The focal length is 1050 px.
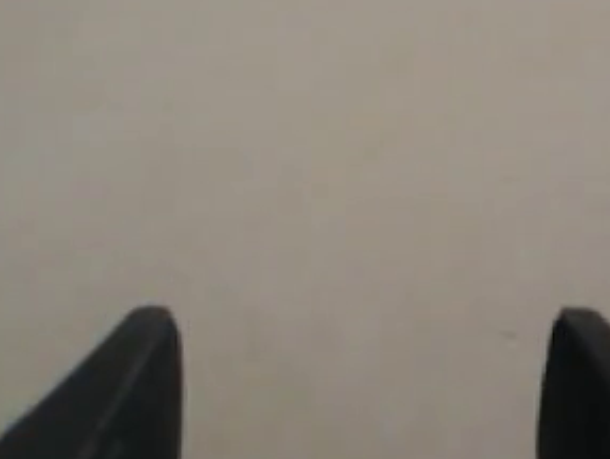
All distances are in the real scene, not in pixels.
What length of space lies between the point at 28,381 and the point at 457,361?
0.131 meters

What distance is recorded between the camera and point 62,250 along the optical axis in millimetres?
351

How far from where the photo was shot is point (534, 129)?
350 millimetres

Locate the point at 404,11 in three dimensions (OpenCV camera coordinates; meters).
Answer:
(0.036, -0.079, 0.374)

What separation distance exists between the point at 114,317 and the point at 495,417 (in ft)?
0.400

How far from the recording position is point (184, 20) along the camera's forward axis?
38.1cm

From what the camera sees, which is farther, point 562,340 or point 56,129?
point 56,129

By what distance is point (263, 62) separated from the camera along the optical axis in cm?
37.1

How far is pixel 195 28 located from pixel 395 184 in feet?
0.314

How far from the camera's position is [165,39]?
378 millimetres

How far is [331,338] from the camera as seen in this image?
33.2 cm

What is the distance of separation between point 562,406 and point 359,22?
279 millimetres

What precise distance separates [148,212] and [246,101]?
5.1cm

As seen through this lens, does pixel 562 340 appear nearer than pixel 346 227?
Yes

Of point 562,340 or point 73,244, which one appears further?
point 73,244

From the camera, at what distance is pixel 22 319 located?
1.129 ft

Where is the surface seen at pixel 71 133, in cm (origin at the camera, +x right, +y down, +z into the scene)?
(-8.0, -3.3, 36.6)

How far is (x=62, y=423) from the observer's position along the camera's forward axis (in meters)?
0.092

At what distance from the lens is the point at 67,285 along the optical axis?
0.347 m

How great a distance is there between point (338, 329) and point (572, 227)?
82 mm

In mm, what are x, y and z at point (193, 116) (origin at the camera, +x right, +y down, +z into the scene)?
(-39, -39, 365)
